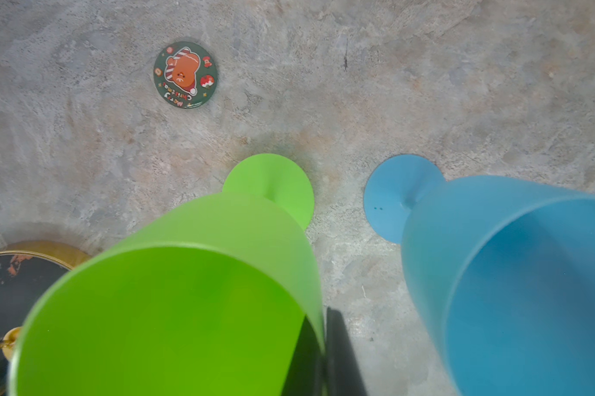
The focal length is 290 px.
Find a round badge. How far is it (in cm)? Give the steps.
Location: (185, 73)
Opposite edges: (154, 65), (216, 84)
Size in pixels = √((216 − 154)² + (84 − 65)²) = 65 px
Actual size ≈ 4.9 cm
Depth = focal length × actual size / size in pixels = 290 × 4.9 / 65 = 21.9 cm
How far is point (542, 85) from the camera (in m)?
0.26
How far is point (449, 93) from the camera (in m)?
0.25
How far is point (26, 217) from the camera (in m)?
0.24
